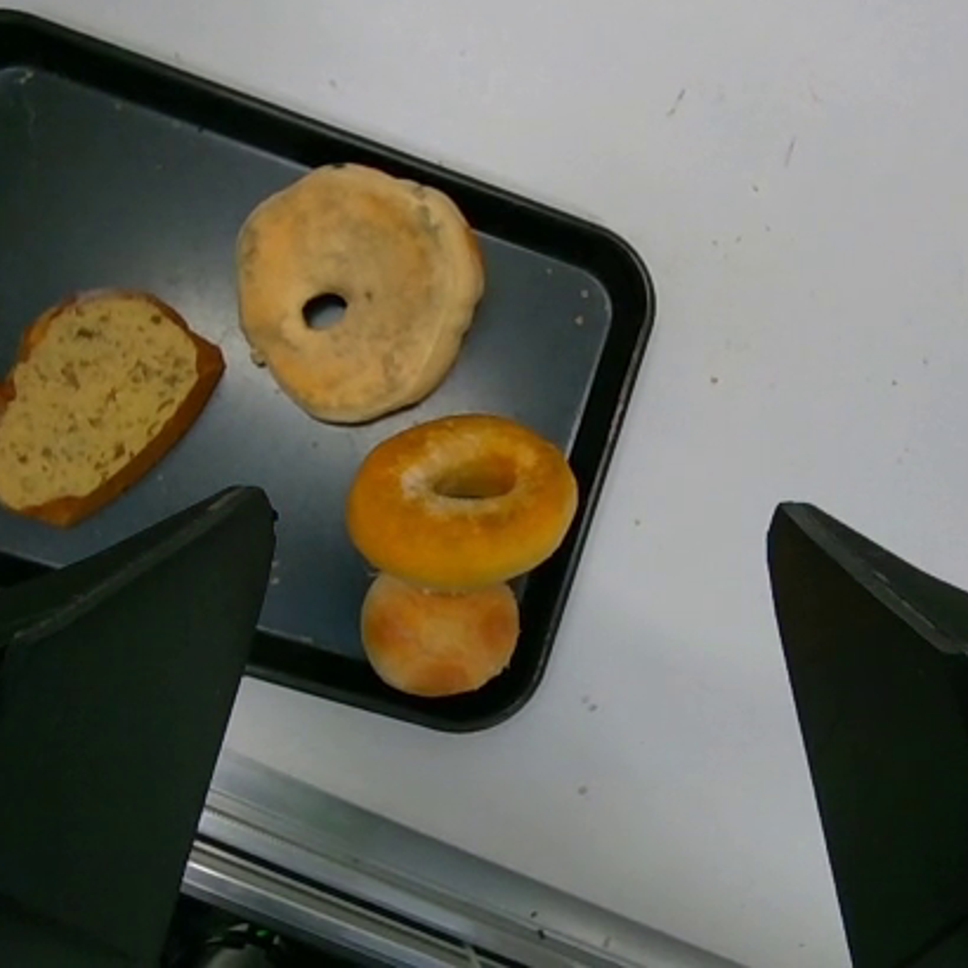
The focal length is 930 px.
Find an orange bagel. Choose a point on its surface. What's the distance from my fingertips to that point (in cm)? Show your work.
Where the fingertips would meet: at (514, 514), depth ≈ 14.9 cm
Orange bagel: at (461, 501), depth ≈ 37.9 cm
Forward = object depth - fingertip depth = 37.9 - 14.9 = 23.0 cm
Right of the fingertips ≈ -3.1 cm
Down from the fingertips ≈ 2.1 cm
Distance = sqrt(forward^2 + right^2 + down^2) = sqrt(23.0^2 + (-3.1)^2 + 2.1^2) = 23.3 cm
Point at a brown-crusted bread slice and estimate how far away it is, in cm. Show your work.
Position in the image: (109, 383)
Edge pixels: (21, 342), (150, 466)
Apparent span = sqrt((150 - 21)^2 + (466 - 342)^2) = 179 px
Actual span ≈ 7.3 cm
Distance = focal length * actual span / apparent span = 930 * 7.3 / 179 = 37.9 cm
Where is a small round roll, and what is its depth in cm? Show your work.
Position in the image: (428, 643)
Edge pixels: (362, 631), (515, 644)
Apparent span = sqrt((515 - 362)^2 + (644 - 631)^2) = 154 px
Actual span ≈ 6.6 cm
Distance = focal length * actual span / apparent span = 930 * 6.6 / 154 = 39.9 cm
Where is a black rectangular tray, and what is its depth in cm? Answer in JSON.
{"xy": [46, 164], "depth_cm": 41.3}
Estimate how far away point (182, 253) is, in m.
0.42
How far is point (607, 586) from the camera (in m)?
0.44
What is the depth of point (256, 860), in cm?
41.4
